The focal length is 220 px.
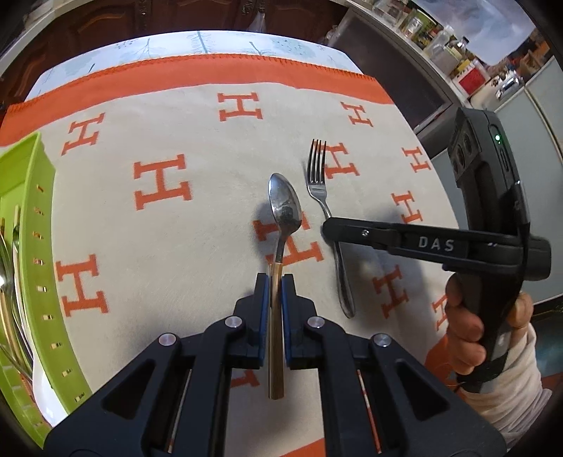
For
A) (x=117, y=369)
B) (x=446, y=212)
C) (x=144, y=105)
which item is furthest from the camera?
(x=446, y=212)

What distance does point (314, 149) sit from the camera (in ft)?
0.704

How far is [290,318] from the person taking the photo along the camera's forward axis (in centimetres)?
8.3

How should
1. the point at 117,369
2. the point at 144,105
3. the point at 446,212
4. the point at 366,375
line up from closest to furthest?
the point at 366,375 → the point at 117,369 → the point at 144,105 → the point at 446,212

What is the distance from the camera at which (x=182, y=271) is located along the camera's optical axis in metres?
0.140

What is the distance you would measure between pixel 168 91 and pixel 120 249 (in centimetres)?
17.2

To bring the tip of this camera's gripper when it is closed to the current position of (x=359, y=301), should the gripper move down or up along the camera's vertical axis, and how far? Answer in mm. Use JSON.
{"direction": "down", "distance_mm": 37}

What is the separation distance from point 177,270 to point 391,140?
1.060 feet

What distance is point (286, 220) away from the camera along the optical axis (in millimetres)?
139

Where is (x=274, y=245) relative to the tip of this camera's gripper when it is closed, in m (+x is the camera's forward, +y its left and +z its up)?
(0.037, 0.001, 0.016)

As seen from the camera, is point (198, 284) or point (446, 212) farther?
point (446, 212)

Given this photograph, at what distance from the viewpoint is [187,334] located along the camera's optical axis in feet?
0.412

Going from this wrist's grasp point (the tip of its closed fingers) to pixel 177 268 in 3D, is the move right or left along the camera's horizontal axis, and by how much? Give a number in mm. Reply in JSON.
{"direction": "left", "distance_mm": 69}

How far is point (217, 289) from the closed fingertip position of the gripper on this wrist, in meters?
0.044

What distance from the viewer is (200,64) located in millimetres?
214

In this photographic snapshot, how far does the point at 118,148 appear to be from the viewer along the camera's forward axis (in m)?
0.150

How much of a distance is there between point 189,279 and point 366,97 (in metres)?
0.367

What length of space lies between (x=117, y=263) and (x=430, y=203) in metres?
0.372

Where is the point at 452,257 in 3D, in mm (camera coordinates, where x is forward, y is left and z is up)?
(81, -89, -19)

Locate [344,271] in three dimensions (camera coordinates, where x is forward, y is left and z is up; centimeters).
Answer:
(17.7, -5.9, -4.4)

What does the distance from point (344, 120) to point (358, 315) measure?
23.2cm

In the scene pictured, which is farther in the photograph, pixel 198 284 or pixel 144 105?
pixel 144 105

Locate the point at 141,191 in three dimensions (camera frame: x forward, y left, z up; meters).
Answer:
(0.147, 0.106, 0.023)

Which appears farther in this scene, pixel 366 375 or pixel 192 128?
pixel 192 128

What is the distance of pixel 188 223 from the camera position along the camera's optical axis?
152 millimetres

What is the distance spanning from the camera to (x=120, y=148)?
0.151 meters

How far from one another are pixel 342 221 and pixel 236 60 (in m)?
0.256
